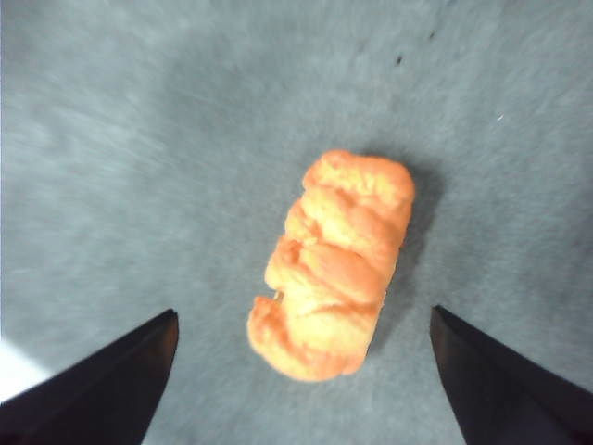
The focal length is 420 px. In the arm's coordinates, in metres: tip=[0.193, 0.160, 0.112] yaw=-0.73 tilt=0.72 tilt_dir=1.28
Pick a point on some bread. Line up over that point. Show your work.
Bread: at (334, 264)
Going straight down, the gripper lands at: (356, 327)
Gap right in the picture ≈ -0.008 m
Gap up in the picture ≈ 0.027 m
Picture right, in the arm's axes = (cos(yaw), sin(yaw)) = (cos(-0.73), sin(-0.73)) = (0.745, -0.667)
Picture up, in the arm's axes = (-sin(yaw), cos(yaw)) = (0.667, 0.745)
Move = gap right × picture right + gap up × picture up = -0.008 × (0.745, -0.667) + 0.027 × (0.667, 0.745) = (0.012, 0.025) m
Target = tip + move = (0.193, 0.160) + (0.012, 0.025) = (0.205, 0.185) m
Length of the move = √(0.012² + 0.025²) = 0.028 m
Lined up to begin with (within 0.02 m)? 0.028 ≥ 0.02, so no
